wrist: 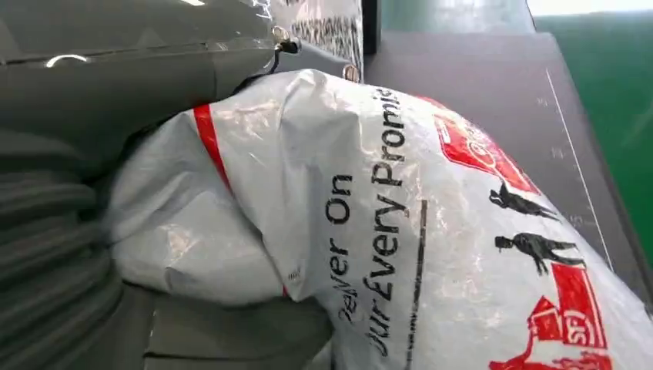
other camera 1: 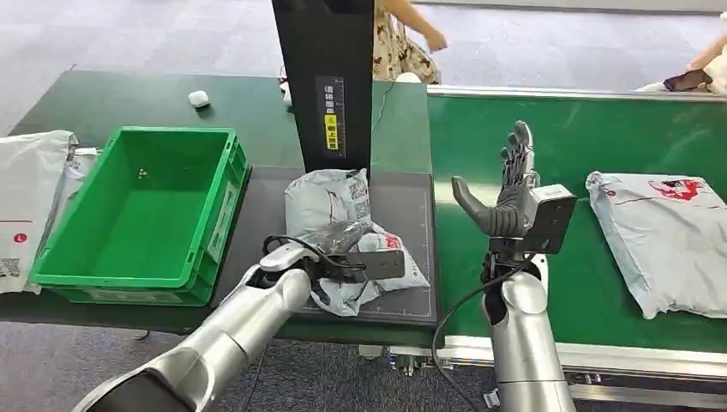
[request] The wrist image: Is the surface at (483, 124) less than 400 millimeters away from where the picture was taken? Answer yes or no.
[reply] yes
